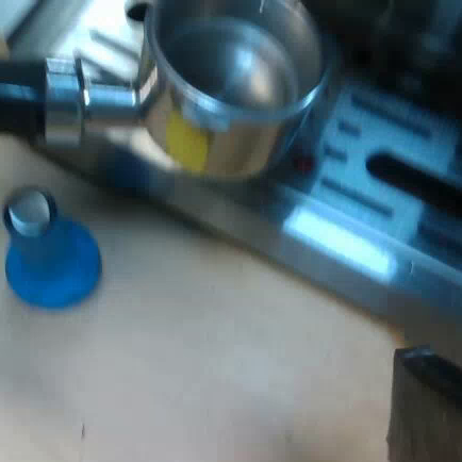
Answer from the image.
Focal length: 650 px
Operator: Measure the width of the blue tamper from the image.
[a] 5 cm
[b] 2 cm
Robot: a
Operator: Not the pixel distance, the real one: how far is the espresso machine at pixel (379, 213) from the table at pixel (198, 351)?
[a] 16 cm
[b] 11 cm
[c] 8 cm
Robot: b
